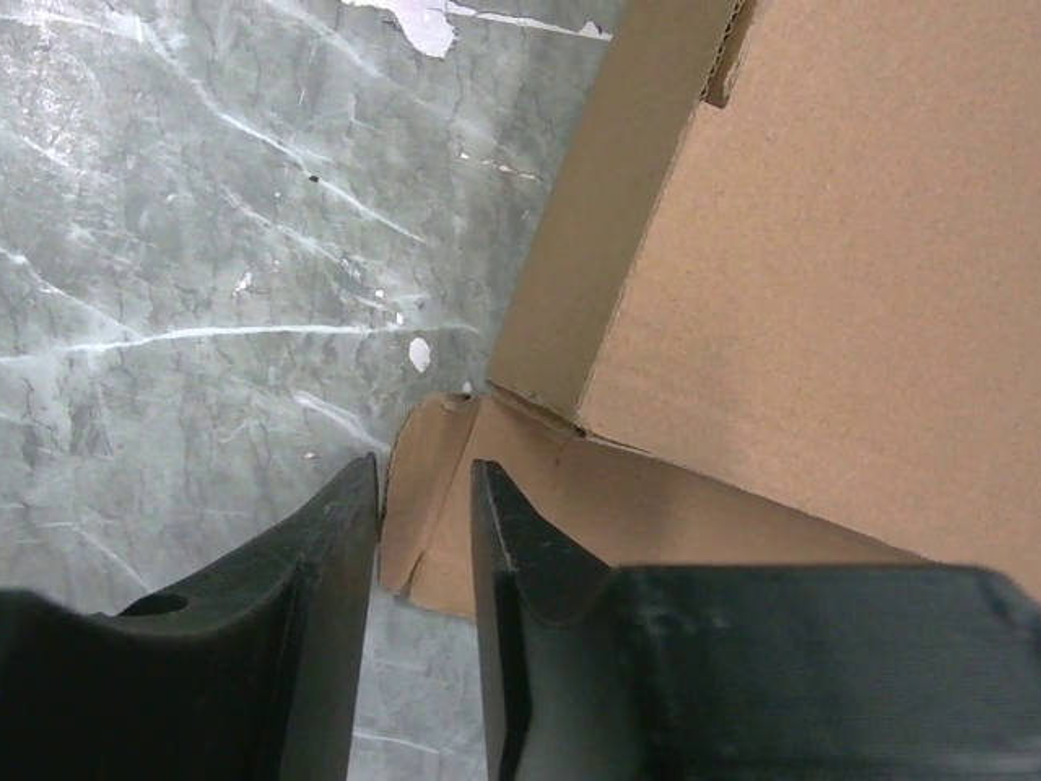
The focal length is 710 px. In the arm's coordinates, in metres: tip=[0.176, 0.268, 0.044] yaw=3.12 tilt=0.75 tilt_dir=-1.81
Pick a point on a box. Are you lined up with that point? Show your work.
Box: pixel (820, 313)
Going straight down, the gripper lands at: (402, 440)
Gap right in the picture ~ 0.070 m
Gap up in the picture ~ 0.035 m
Picture right, in the arm's axes = (cos(yaw), sin(yaw)) = (cos(3.12), sin(3.12)) = (-1.000, 0.022)
Picture up, in the arm's axes = (-sin(yaw), cos(yaw)) = (-0.022, -1.000)
Move = gap right * picture right + gap up * picture up = 0.070 * (-1.000, 0.022) + 0.035 * (-0.022, -1.000) = (-0.071, -0.033) m
Target = tip + move = (0.176, 0.268) + (-0.071, -0.033) = (0.105, 0.235) m
Length of the move = sqrt((-0.071)**2 + (-0.033)**2) = 0.078 m
Lined up (within 0.02 m)? 0.078 >= 0.02, so no
